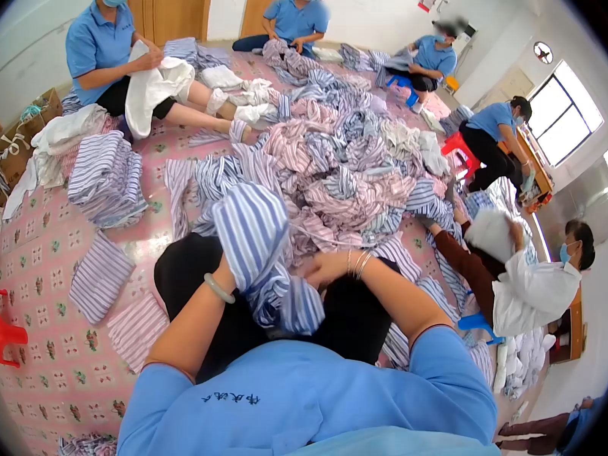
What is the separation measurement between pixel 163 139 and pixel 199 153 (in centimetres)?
22.8

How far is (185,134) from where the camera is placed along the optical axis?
1021 mm

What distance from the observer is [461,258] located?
3.269ft

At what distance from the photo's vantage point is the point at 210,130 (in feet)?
3.273

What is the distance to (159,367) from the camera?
247 millimetres

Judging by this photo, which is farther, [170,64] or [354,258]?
[170,64]

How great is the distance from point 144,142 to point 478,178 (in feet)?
8.491

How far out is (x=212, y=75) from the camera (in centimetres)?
116.3

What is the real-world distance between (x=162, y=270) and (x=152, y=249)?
0.475m

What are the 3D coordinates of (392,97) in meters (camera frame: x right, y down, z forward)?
(0.856, -1.231, 1.848)

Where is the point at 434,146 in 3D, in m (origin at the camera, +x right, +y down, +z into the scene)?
(0.806, -0.491, 1.204)

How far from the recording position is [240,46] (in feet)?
4.721

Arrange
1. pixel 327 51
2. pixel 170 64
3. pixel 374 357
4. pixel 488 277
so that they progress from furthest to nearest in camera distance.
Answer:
1. pixel 327 51
2. pixel 488 277
3. pixel 170 64
4. pixel 374 357

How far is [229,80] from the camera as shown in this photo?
1.165 metres

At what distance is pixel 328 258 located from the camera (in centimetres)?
45.7

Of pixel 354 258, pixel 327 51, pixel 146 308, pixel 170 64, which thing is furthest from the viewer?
pixel 327 51

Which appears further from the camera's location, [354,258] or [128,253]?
[128,253]

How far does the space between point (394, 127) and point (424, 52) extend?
1314 mm

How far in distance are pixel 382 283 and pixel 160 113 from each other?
3.610 ft

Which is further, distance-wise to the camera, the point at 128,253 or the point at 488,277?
the point at 488,277

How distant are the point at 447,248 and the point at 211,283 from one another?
115.7cm

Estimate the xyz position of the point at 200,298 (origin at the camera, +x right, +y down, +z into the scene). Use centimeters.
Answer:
(-16.4, 11.3, 33.2)

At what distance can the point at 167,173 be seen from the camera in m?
0.886
